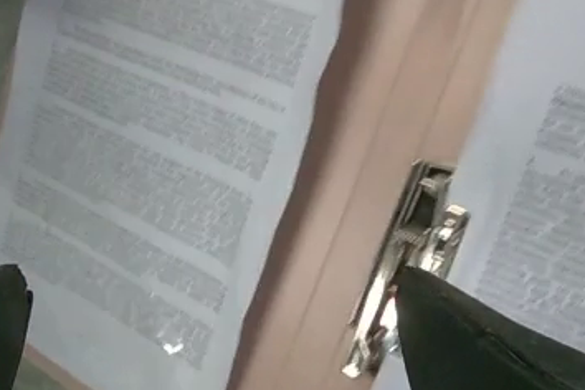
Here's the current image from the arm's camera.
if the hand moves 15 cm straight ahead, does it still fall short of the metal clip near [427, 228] no
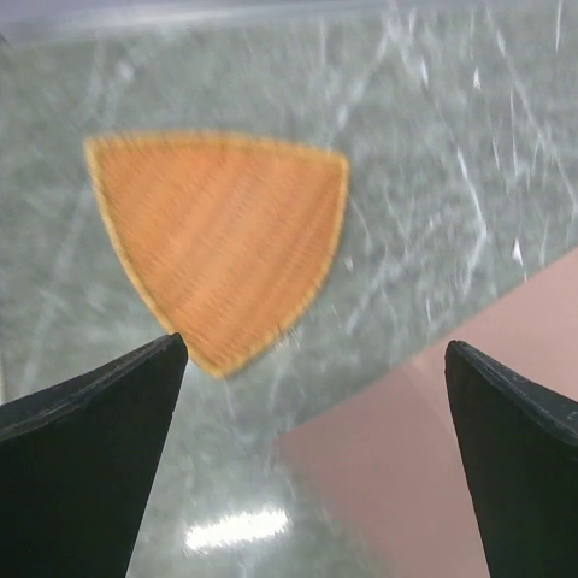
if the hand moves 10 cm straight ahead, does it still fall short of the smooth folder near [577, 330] yes
